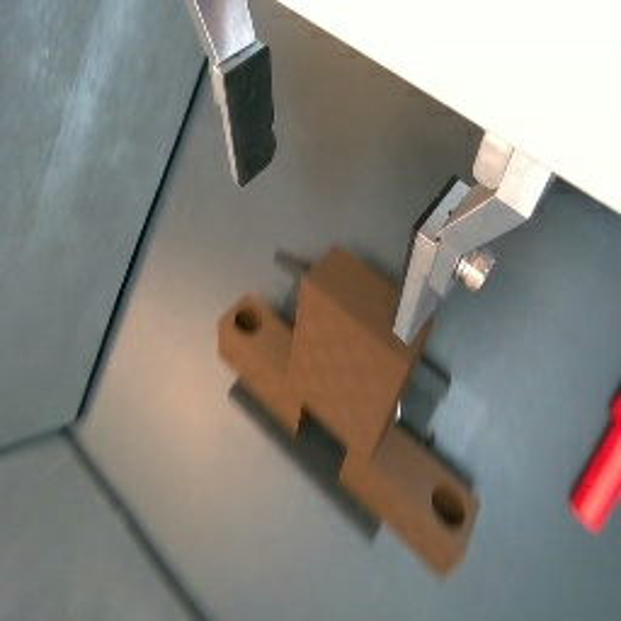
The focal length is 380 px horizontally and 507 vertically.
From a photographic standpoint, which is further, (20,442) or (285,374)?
(20,442)

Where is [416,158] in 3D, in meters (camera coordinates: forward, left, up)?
(0.258, -0.077, 0.078)

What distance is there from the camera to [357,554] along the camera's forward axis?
10.44 inches

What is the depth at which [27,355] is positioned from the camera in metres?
0.34

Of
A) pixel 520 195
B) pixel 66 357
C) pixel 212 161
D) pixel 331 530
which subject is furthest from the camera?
pixel 66 357

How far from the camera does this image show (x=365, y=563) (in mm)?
263

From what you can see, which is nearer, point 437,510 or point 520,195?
point 520,195

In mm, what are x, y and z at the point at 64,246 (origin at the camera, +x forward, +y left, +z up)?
(322, 205, 41)

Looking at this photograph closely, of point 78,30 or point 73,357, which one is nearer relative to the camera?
point 78,30

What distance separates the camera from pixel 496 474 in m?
0.23

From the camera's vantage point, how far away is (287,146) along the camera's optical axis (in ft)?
0.96

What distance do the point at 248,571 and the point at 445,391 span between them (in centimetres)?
19.4

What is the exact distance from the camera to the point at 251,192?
305 mm

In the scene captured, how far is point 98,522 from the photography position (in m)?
0.33

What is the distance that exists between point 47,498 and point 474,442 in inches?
14.21

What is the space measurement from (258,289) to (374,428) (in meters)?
0.14

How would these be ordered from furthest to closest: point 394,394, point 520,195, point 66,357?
point 66,357
point 394,394
point 520,195

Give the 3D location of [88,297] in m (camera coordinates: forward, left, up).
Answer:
(0.337, 0.193, 0.009)

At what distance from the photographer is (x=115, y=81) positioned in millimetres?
303

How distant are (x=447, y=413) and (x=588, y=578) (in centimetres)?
10.0

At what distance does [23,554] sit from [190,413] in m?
0.17

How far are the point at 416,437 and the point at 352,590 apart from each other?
0.315ft

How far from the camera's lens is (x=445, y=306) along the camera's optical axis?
249 millimetres
